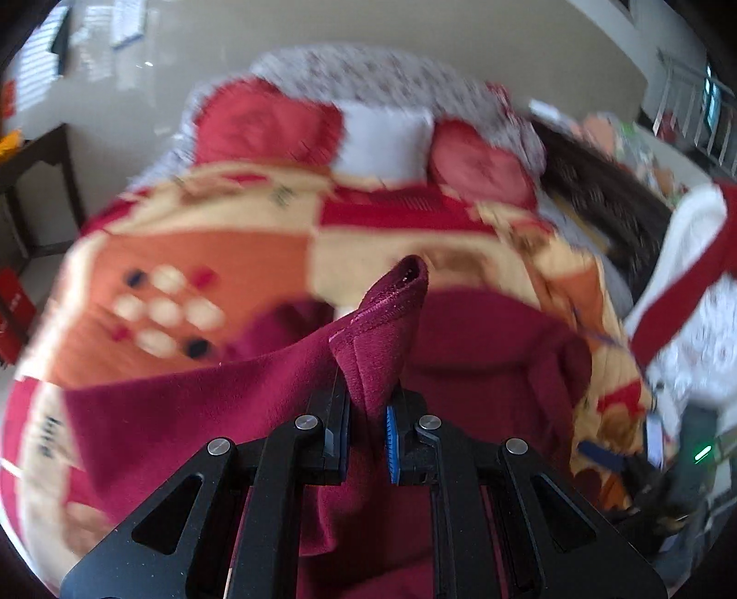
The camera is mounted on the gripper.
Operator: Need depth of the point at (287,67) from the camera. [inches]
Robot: I'd say 25 in.
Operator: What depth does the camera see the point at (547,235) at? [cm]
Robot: 53 cm, roughly.
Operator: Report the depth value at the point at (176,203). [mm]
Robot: The depth is 341 mm.
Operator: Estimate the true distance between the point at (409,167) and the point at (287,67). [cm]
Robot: They're about 51 cm apart.
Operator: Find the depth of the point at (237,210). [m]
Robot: That's 0.35 m.
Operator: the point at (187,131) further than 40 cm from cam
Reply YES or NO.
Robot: YES
